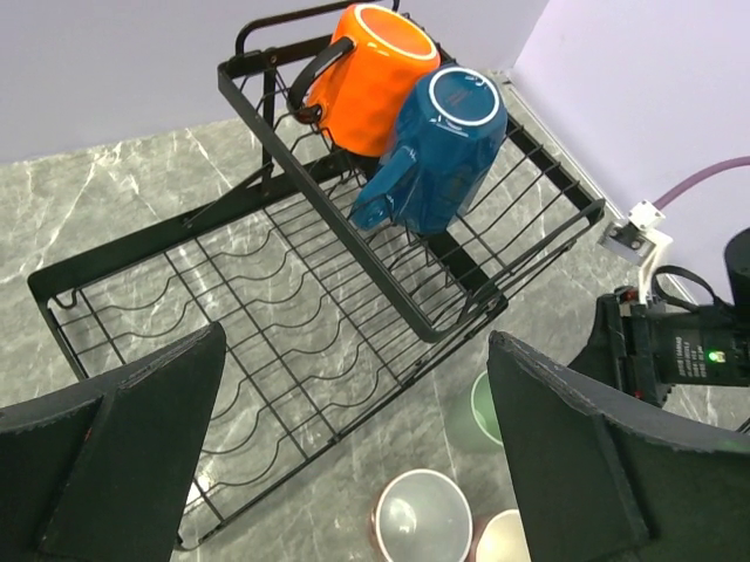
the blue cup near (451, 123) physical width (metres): 0.072
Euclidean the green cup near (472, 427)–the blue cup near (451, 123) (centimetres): 32.1
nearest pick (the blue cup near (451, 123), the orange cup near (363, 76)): blue cup
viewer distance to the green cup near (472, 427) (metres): 0.478
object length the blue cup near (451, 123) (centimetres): 12.1
